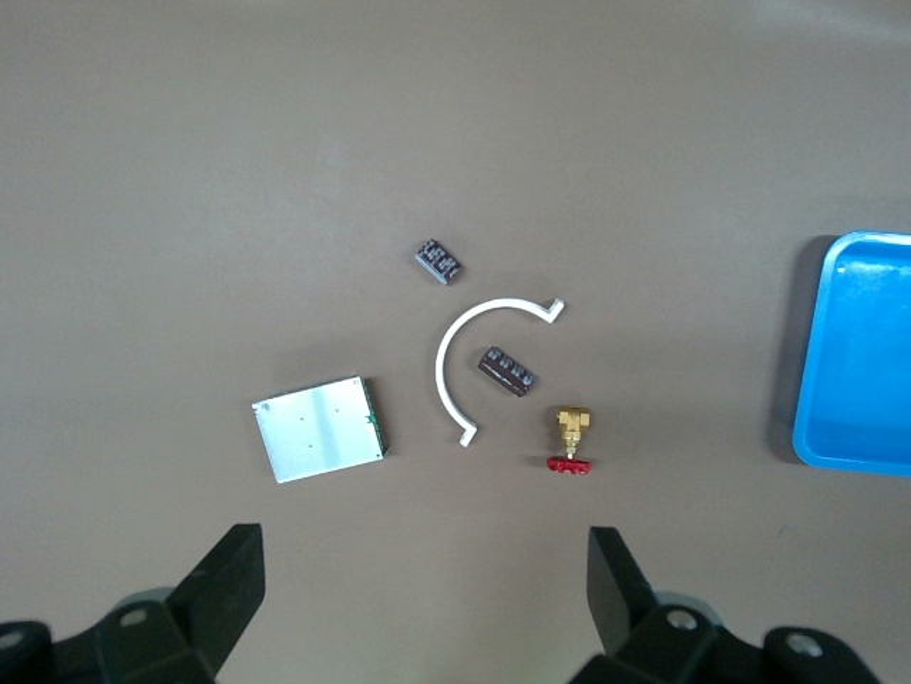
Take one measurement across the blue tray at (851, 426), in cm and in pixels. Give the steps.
Actual size ≈ 25.9 cm
Edge pixels: (851, 232), (851, 469)
Size in the image = 469 − 232 = 237 px
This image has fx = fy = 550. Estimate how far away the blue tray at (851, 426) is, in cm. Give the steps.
Distance from the camera = focal length × actual size / size in the image = 550 × 25.9 / 237 = 60.1 cm
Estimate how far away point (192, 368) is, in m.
0.656
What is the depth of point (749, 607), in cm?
66.8
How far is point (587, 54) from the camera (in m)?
0.599
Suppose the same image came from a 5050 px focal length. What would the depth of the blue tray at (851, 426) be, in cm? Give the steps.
Distance from the camera = focal length × actual size / size in the image = 5050 × 25.9 / 237 = 551.9 cm
